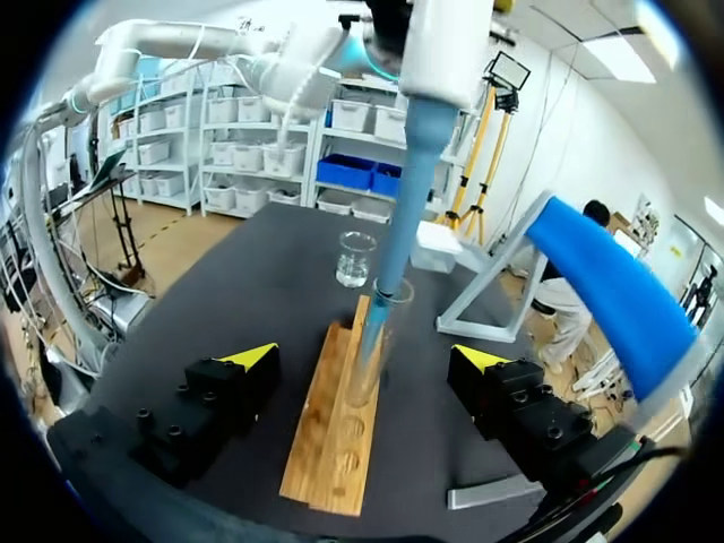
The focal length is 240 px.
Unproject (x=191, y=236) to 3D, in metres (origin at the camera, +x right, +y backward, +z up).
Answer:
(-1.575, -1.719, 0.244)

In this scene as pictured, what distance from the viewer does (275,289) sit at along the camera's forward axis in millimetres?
391

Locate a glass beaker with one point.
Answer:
[354,259]

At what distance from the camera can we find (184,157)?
167.0 centimetres

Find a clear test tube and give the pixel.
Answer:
[367,359]

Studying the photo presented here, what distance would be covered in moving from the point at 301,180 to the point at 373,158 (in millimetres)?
780

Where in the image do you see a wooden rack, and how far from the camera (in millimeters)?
(335, 434), 147 millimeters

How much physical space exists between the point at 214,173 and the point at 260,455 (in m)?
2.74

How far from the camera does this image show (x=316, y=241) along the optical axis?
549 millimetres

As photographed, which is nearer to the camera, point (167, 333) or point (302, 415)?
point (302, 415)

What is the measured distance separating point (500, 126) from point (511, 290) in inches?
64.09

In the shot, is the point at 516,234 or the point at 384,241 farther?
the point at 384,241

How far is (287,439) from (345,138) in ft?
7.66

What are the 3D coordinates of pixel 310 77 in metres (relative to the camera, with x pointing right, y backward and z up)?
(-0.067, -0.213, 0.220)

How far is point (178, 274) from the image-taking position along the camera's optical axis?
1.33 m

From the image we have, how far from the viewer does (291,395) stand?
9.57 inches

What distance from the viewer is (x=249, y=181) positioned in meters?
2.11

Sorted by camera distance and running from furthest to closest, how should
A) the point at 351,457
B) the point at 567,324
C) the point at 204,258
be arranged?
the point at 567,324
the point at 204,258
the point at 351,457

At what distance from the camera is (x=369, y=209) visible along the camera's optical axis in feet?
6.66

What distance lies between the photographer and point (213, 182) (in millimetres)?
2087
